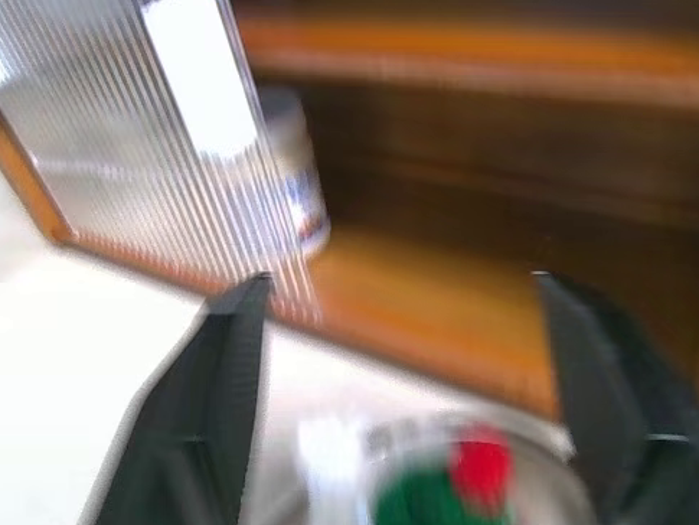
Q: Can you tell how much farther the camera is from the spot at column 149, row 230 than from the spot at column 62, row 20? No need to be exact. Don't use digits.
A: ninety-four millimetres
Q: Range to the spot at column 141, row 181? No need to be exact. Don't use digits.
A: three hundred thirty-seven millimetres
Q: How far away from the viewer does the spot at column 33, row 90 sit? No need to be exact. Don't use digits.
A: three hundred thirty-one millimetres
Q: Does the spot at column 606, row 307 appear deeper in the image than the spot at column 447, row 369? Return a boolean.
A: false
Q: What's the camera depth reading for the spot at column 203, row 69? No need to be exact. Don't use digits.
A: two hundred forty-eight millimetres
